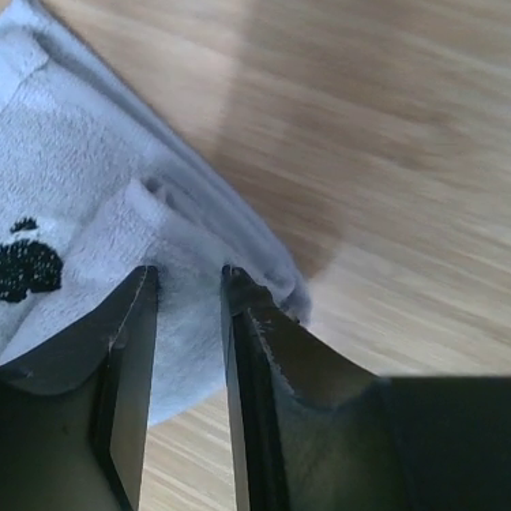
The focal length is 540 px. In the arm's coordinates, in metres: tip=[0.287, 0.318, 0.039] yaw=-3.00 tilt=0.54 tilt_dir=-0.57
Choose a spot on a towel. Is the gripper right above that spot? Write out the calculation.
Towel: at (40, 184)
Where the gripper would land: (190, 273)
Gap right in the image ~ -0.056 m
Gap up in the image ~ 0.012 m
Image right, in the arm's axes = (cos(yaw), sin(yaw)) = (cos(-3.00), sin(-3.00)) = (-0.990, -0.141)
Image up, in the arm's axes = (-sin(yaw), cos(yaw)) = (0.141, -0.990)
Move = gap right * image right + gap up * image up = -0.056 * (-0.990, -0.141) + 0.012 * (0.141, -0.990) = (0.057, -0.004) m
New position = tip + move = (0.287, 0.318) + (0.057, -0.004) = (0.344, 0.314) m
Length of the move = sqrt(0.057**2 + (-0.004)**2) = 0.057 m
Lined up (within 0.02 m)? 0.057 >= 0.02, so no
